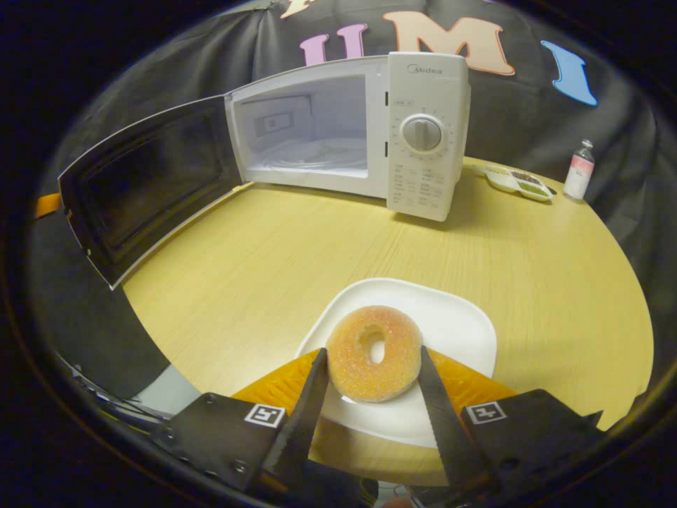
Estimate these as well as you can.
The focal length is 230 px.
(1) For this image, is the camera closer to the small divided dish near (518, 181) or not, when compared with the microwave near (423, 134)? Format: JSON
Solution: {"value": false}
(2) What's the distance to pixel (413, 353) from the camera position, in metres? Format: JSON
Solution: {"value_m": 0.129}
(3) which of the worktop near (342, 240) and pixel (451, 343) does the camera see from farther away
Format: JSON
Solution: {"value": "worktop near (342, 240)"}
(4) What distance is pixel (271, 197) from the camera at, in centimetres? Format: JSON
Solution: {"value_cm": 40.4}
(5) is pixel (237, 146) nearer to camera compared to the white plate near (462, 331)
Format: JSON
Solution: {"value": false}
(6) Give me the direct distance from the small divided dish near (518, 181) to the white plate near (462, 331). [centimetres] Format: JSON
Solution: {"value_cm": 45.6}
